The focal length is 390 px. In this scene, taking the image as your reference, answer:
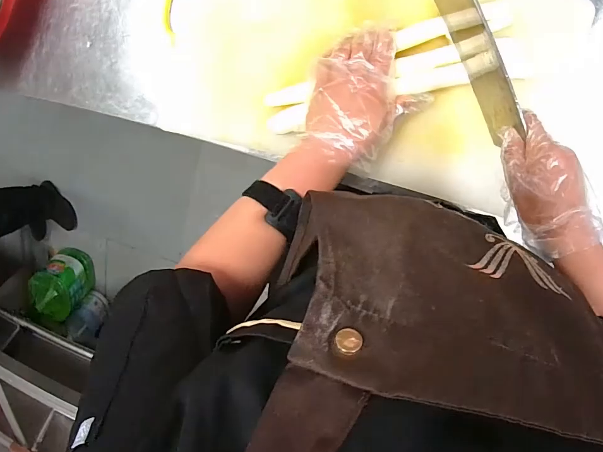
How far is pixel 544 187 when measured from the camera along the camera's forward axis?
25.8cm

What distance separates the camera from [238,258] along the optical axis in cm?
31.4

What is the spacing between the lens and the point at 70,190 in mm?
1351

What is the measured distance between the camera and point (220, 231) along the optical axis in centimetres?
32.7

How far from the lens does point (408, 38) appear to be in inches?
14.59

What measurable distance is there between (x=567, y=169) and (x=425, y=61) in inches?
7.86

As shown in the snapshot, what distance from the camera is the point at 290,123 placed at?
0.409 meters

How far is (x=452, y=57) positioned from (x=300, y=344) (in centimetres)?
35.6

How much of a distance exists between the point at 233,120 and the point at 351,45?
162 mm

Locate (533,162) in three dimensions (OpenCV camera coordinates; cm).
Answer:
(18.2, -5.5, 26.7)

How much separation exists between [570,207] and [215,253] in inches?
11.42

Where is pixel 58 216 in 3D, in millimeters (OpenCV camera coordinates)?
(-1031, -64, 1398)

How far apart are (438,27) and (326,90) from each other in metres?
0.143

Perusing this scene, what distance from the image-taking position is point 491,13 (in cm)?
35.1

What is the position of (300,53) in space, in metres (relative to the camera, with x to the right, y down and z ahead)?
(-0.008, -0.194, 0.407)

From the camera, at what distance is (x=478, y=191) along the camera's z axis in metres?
0.431

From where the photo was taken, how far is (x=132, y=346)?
0.692 ft
